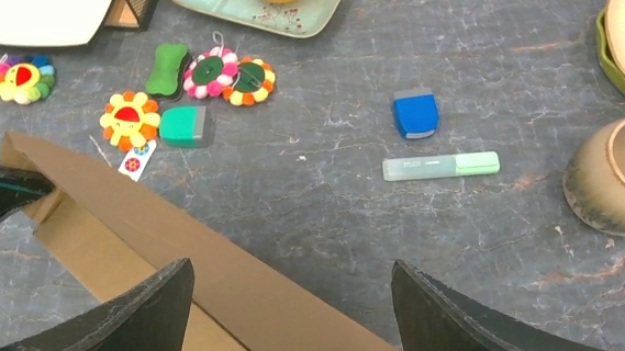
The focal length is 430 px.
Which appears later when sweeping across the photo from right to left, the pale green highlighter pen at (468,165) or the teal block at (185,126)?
the teal block

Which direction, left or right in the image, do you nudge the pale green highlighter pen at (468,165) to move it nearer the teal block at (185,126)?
left

